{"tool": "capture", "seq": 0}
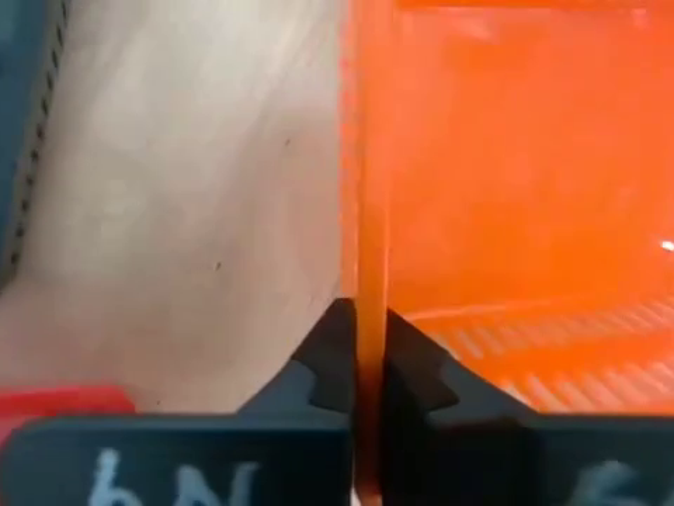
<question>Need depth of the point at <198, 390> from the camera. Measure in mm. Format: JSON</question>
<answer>{"estimate_mm": 142}</answer>
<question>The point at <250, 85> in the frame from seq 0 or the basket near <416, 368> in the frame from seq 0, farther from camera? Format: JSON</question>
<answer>{"estimate": "point at <250, 85> in the frame from seq 0"}</answer>
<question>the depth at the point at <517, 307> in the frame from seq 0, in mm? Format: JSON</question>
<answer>{"estimate_mm": 184}</answer>
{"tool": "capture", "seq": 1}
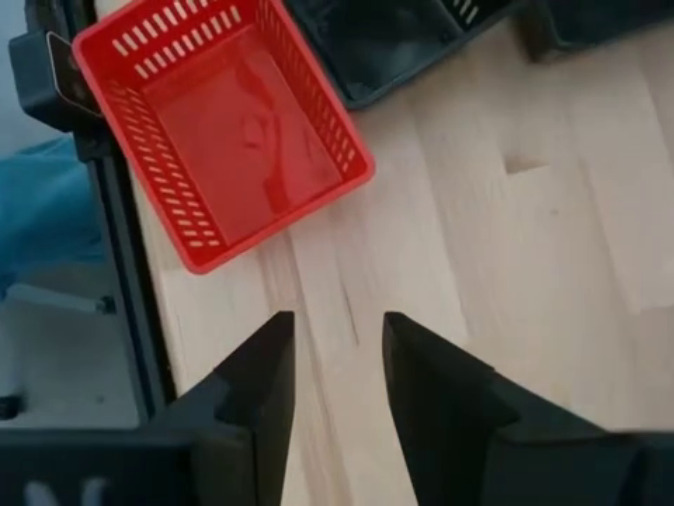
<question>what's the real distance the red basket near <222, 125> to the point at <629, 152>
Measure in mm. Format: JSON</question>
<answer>{"estimate_mm": 259}</answer>
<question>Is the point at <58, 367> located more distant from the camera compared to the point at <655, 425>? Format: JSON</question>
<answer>{"estimate": true}</answer>
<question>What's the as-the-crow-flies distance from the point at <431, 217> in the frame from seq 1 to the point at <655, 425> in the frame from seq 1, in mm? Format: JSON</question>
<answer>{"estimate_mm": 183}</answer>
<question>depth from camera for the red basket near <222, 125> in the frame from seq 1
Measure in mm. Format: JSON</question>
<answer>{"estimate_mm": 298}</answer>
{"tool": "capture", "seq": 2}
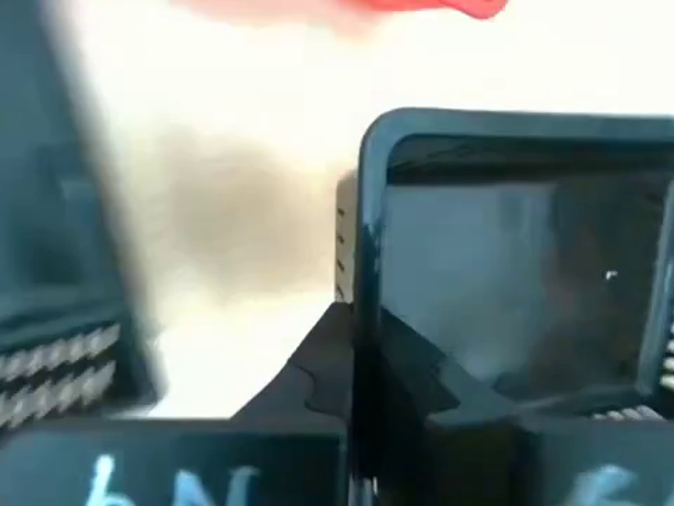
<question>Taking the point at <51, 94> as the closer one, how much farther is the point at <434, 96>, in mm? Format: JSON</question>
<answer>{"estimate_mm": 55}</answer>
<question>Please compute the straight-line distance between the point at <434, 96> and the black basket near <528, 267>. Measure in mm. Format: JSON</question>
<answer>{"estimate_mm": 85}</answer>
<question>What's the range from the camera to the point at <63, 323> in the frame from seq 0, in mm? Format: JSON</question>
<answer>{"estimate_mm": 131}</answer>
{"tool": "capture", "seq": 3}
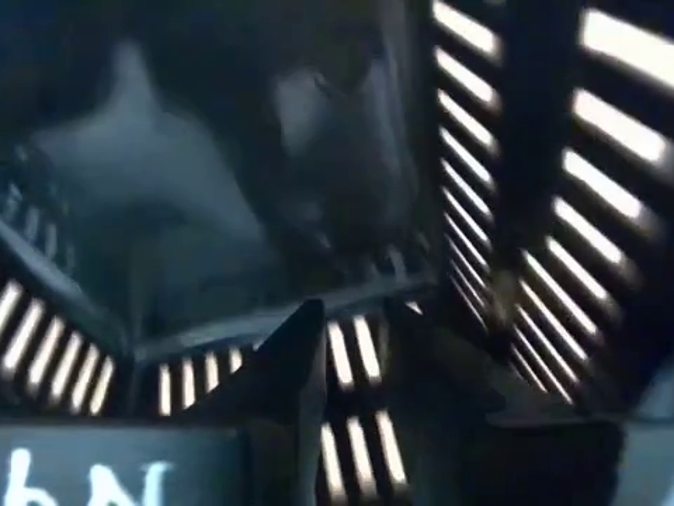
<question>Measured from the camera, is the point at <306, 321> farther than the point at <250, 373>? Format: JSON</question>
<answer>{"estimate": true}</answer>
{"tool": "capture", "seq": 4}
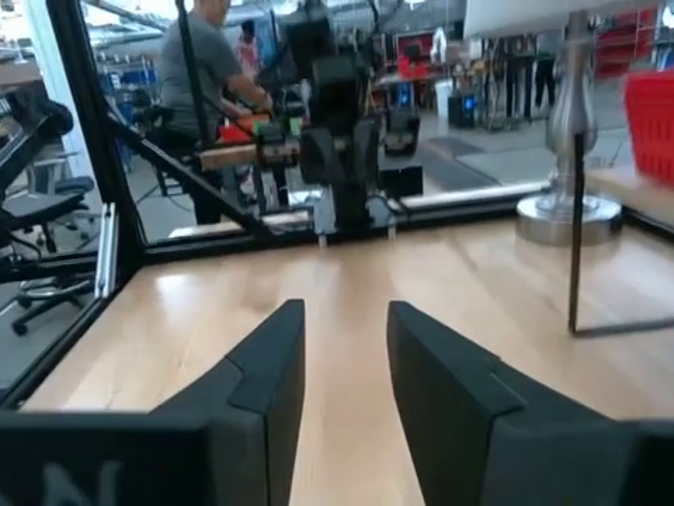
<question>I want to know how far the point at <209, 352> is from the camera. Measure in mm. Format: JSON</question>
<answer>{"estimate_mm": 457}</answer>
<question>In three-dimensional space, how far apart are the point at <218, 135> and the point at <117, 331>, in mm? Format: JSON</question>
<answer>{"estimate_mm": 1712}</answer>
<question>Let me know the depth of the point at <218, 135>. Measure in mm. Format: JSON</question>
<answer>{"estimate_mm": 2078}</answer>
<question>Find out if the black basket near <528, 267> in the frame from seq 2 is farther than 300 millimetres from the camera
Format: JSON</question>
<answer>{"estimate": false}</answer>
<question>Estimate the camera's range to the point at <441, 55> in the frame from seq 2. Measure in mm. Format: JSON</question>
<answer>{"estimate_mm": 203}</answer>
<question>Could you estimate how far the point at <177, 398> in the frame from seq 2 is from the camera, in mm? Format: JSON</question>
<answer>{"estimate_mm": 191}</answer>
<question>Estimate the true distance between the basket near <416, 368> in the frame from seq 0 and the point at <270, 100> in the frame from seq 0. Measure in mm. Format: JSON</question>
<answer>{"estimate_mm": 113}</answer>
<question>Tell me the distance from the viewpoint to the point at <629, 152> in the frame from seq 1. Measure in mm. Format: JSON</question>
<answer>{"estimate_mm": 295}</answer>
